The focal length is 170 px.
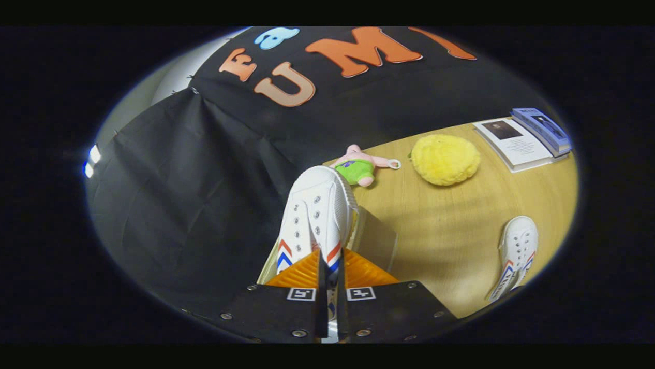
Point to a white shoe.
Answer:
[315,218]

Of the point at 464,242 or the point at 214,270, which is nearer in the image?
the point at 464,242

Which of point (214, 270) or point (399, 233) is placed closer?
point (399, 233)

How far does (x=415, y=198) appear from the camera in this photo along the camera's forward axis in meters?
0.37

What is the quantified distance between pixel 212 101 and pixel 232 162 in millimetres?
465

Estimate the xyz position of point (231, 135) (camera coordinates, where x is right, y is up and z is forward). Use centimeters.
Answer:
(-53.7, 31.7, 80.1)

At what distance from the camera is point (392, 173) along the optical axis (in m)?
0.47

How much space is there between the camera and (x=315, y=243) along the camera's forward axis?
0.13 m

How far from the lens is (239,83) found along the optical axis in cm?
59.3

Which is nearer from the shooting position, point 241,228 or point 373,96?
point 373,96

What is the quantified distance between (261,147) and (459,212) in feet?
3.15

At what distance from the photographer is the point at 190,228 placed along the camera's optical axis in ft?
1.90

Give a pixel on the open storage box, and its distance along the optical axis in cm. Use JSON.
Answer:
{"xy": [376, 240], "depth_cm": 25.2}

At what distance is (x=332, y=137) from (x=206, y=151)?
0.65 meters

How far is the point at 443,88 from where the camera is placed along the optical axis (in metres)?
0.41

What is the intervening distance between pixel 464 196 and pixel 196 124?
3.762ft

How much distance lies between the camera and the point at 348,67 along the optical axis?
18.22 inches

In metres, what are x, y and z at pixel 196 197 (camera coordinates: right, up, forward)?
(-0.634, -0.063, 0.637)

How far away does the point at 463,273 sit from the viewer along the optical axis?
181mm
